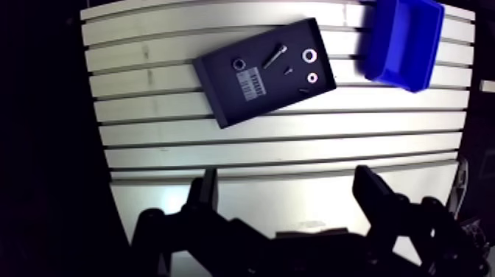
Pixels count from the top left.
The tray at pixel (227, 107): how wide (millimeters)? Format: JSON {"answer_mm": 129}
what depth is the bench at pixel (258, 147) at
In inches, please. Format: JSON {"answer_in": 20.6}
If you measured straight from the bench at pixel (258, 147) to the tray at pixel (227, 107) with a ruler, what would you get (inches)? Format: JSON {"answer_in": 3.8}
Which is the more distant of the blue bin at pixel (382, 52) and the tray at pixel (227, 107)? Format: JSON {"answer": "tray"}
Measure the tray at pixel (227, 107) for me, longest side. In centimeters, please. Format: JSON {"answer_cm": 21.2}
